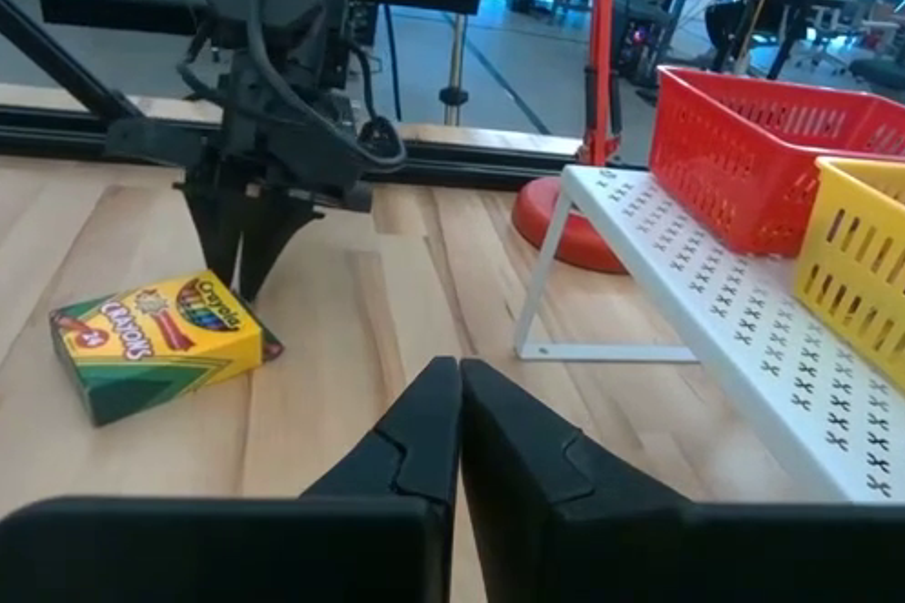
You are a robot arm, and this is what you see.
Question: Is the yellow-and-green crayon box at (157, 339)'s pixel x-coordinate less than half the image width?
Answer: Yes.

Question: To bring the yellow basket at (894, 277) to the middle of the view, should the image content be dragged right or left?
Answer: Left.

